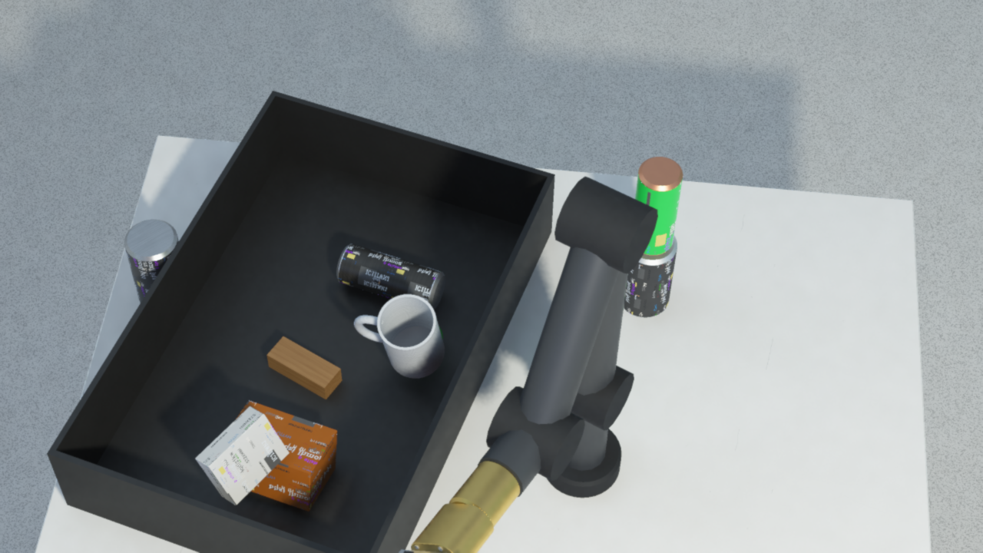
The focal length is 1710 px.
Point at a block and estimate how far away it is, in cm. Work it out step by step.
Position in the image: (304, 367)
Edge pixels: (272, 349), (336, 386)
Apparent span = √((336 - 272)² + (386 - 349)²) = 74 px
True span ≈ 9.6 cm
Depth = focal length · true span / apparent span = 1710 · 9.6 / 74 = 221.8 cm
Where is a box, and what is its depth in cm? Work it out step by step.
Position in the image: (242, 455)
Edge pixels: (213, 483), (271, 427)
Apparent span = √((271 - 213)² + (483 - 427)²) = 81 px
True span ≈ 9.1 cm
Depth = focal length · true span / apparent span = 1710 · 9.1 / 81 = 192.1 cm
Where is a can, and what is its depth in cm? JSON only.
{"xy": [662, 197], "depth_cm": 202.6}
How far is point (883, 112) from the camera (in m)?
3.453
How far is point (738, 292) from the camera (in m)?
2.242
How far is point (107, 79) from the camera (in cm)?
349.0
